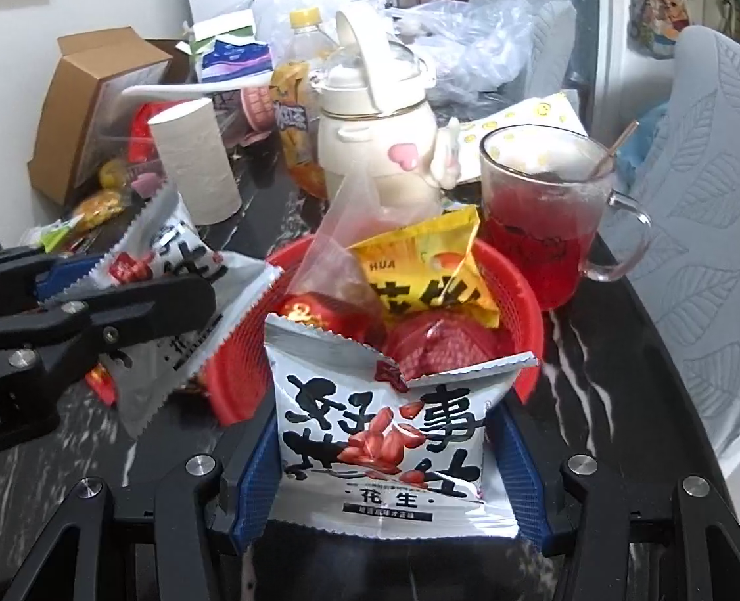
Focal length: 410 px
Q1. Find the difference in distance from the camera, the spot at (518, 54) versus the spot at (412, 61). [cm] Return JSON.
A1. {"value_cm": 24.2}

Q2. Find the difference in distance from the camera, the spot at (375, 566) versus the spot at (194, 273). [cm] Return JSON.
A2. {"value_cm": 4.2}

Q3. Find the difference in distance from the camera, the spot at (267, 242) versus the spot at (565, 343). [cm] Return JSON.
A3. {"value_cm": 13.2}

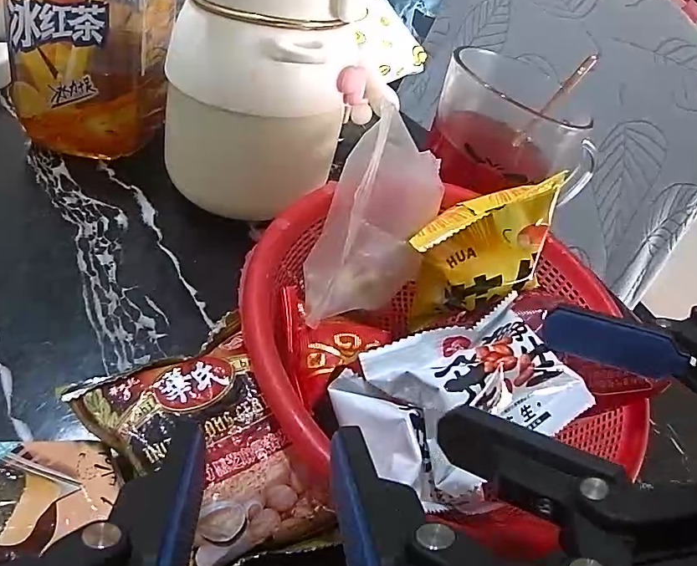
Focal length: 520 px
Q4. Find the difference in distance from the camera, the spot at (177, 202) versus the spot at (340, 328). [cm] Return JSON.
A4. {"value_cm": 8.7}

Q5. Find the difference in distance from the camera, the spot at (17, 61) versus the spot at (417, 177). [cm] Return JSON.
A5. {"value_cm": 3.5}

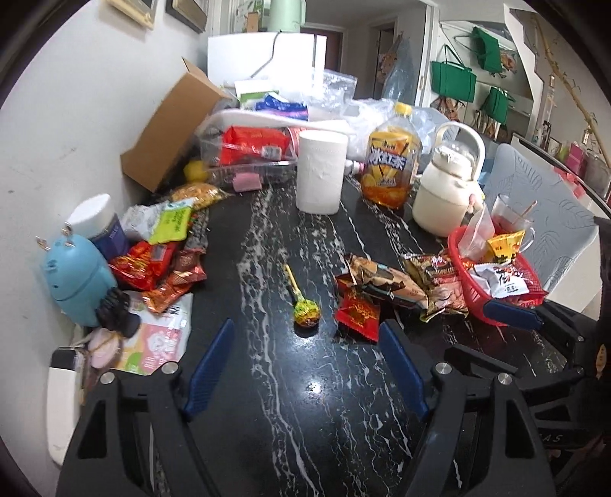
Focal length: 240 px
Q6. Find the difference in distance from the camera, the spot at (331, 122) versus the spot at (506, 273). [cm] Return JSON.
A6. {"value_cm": 34.3}

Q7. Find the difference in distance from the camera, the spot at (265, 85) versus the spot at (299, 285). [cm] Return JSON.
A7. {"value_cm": 29.4}

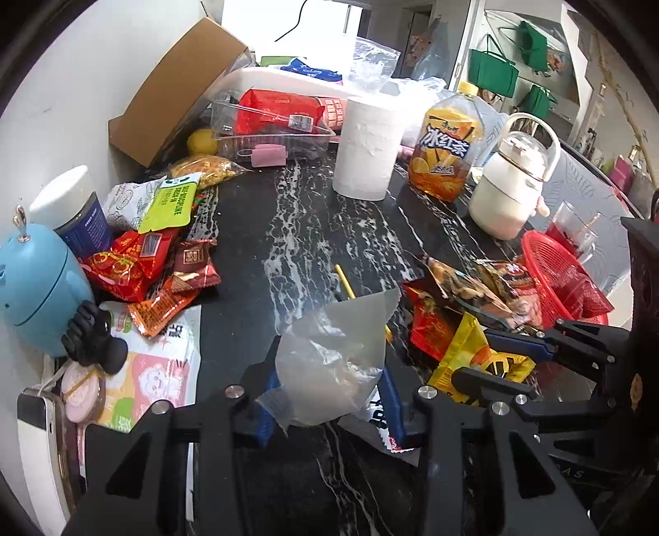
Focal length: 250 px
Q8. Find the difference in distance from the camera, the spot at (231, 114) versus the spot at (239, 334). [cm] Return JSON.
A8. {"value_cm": 13.3}

